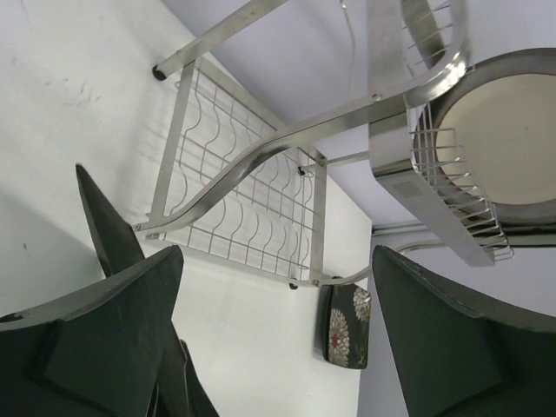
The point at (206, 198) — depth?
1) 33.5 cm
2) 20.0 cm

1

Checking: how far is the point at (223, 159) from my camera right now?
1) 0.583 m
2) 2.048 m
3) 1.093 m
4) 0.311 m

1

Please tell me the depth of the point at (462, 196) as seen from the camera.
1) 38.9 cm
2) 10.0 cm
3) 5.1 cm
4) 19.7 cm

1

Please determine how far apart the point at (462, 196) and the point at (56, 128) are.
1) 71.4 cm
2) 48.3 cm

2

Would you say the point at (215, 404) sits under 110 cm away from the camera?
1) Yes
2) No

1

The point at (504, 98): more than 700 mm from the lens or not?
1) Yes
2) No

2

